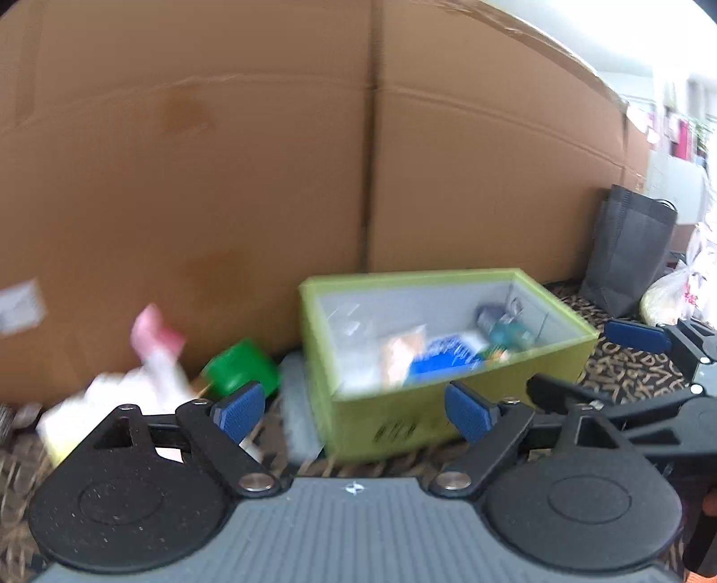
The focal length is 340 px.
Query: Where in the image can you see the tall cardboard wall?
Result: (269, 179)
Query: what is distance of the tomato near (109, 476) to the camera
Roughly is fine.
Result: There isn't a tomato in this view.
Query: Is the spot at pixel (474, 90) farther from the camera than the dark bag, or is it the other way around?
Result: The dark bag
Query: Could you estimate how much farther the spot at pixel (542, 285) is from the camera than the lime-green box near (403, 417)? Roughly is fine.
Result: About 303 mm
